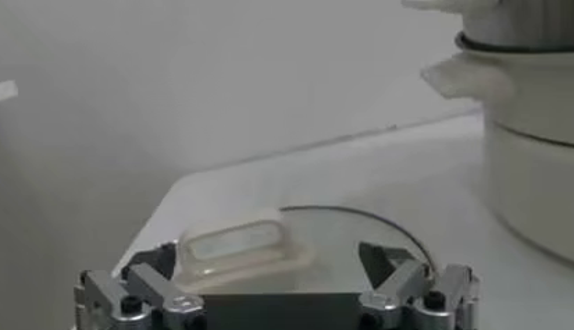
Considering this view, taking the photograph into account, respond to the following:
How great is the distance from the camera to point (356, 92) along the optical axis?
653 millimetres

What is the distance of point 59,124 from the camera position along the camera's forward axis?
0.677 metres

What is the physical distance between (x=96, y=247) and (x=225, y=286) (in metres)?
0.496

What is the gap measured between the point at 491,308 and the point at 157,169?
0.523m

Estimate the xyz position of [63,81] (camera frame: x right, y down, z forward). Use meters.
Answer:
(-0.337, -0.125, 0.652)

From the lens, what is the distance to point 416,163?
0.540 m

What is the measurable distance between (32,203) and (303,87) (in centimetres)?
48.7

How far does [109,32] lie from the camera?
0.626m

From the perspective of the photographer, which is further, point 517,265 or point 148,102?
point 148,102

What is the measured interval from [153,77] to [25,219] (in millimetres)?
344

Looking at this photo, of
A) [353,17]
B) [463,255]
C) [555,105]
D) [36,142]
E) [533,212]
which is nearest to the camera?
[555,105]

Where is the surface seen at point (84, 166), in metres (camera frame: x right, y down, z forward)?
(-0.325, 0.003, 0.702)

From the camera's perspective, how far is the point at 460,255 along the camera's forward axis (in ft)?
1.187

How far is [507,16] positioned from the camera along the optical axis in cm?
28.8

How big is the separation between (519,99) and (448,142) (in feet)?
0.911

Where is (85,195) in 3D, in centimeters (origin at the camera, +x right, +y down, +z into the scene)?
(-33.0, 5.0, 72.0)

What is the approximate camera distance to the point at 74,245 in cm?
75.6

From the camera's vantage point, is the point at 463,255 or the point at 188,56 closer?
the point at 463,255

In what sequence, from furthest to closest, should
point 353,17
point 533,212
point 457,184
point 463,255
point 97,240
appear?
1. point 97,240
2. point 353,17
3. point 457,184
4. point 463,255
5. point 533,212

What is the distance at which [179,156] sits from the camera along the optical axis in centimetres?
69.3

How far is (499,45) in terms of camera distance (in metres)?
0.306

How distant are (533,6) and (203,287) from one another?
0.284 metres

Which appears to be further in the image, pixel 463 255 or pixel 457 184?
pixel 457 184
